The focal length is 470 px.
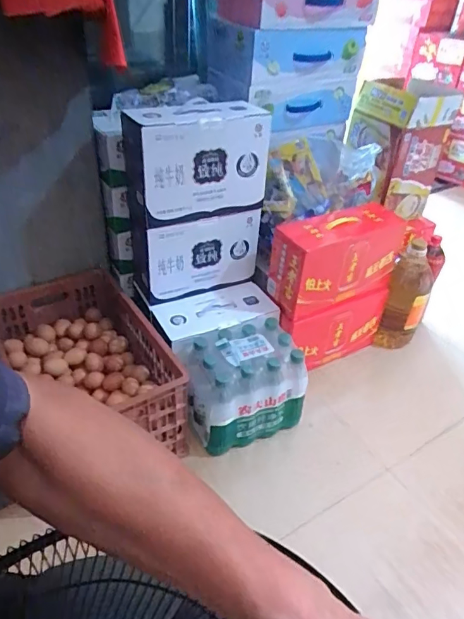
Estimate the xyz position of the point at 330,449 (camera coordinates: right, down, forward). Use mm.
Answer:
(230, 325, 1088)

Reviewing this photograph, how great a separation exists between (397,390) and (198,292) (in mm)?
587

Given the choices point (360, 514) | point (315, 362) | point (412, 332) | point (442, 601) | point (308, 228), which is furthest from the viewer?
point (412, 332)

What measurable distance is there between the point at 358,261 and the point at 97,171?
0.67 m

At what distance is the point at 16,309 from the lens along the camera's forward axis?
114.3 cm

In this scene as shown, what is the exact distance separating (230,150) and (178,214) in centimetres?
18.1

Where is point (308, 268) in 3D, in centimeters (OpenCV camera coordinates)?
(18.4, -9.9, 111.7)

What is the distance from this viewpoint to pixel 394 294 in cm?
134.4

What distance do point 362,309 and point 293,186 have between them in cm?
38.8

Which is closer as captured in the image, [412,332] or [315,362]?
[315,362]

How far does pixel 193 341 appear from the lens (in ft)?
3.47

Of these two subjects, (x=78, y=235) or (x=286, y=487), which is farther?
(x=78, y=235)

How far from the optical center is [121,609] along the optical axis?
31.7 centimetres

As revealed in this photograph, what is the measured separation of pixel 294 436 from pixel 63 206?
782 millimetres

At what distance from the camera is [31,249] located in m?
1.18

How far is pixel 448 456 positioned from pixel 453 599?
31.2cm

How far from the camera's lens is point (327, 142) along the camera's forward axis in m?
1.32

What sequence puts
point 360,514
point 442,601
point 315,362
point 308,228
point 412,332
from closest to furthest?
point 442,601 → point 360,514 → point 308,228 → point 315,362 → point 412,332

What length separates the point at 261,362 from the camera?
1007mm

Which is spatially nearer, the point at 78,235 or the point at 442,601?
the point at 442,601

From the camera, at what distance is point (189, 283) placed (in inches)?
47.50

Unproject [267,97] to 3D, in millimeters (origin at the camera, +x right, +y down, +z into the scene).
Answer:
(86, -517, 1139)

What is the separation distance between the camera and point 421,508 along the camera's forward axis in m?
1.01
